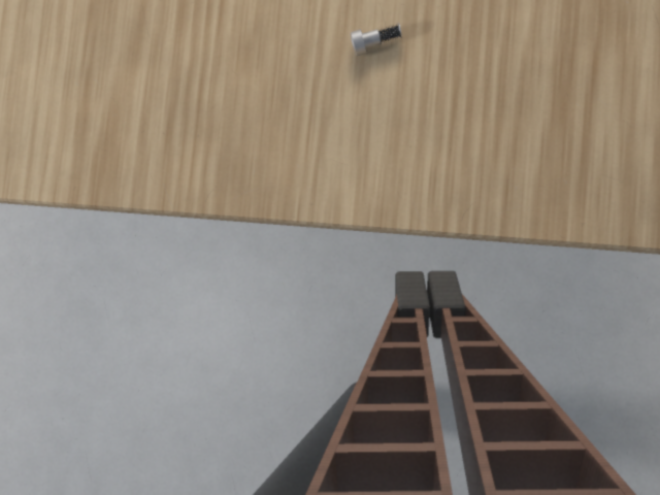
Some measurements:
Not the pixel distance, the real one: how far is the spot at pixel [382, 18] from the bolt seen at [372, 38], in meters? Number only.
0.028
Find the distance between the spot at pixel [137, 133] and the camera. [meters] Number only.
0.460
camera to the spot at pixel [570, 364] distance pls
[meters] Number only.
1.157
How far is the spot at pixel [460, 254] from me, looking through this camera, in meters? Number only.
1.225
What's the depth of the bolt seen at [372, 38] in this frame, in meters? Number only.
0.408
What is the direct line distance between the spot at pixel [409, 331] and the spot at pixel [460, 254], in meters? Number only.
1.133
What's the camera depth reading for the spot at pixel [123, 129], in meters? Number only.
0.463
hey which is further back, the spot at pixel [409, 331] or the spot at pixel [154, 74]
spot at pixel [154, 74]
